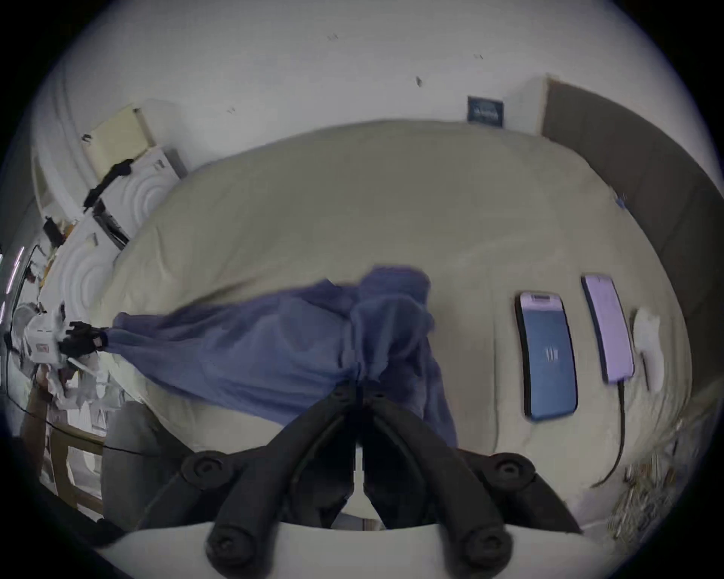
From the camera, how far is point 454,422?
0.543 ft

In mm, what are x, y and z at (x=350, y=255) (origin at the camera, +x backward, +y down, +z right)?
(-291, -47, -16)

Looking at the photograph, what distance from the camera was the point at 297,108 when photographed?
0.770m

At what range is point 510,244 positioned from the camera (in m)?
0.259

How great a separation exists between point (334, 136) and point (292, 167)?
0.274 meters

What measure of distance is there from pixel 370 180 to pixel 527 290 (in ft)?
1.119

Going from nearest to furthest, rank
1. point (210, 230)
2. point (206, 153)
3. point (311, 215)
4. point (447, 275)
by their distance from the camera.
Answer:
1. point (447, 275)
2. point (311, 215)
3. point (210, 230)
4. point (206, 153)

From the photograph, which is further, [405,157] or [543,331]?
[405,157]

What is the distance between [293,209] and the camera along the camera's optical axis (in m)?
0.380

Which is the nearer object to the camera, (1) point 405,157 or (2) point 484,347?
(2) point 484,347

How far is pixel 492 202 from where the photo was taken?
308 mm

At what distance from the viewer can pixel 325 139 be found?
65.0 centimetres

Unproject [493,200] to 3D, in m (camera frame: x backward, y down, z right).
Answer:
(-0.310, -0.157, 0.231)

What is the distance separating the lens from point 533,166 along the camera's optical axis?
363mm

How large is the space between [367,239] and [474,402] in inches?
9.69

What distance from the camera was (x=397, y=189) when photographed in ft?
1.193

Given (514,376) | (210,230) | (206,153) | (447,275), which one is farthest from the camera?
(206,153)

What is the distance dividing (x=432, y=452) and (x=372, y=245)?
0.266m

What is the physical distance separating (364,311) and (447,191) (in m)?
0.305

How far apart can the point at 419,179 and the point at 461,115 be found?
0.745 metres

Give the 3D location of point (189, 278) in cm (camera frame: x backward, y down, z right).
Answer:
(-32.9, -2.3, -33.7)

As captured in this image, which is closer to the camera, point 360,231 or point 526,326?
point 526,326

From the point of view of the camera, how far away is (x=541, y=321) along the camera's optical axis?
192mm
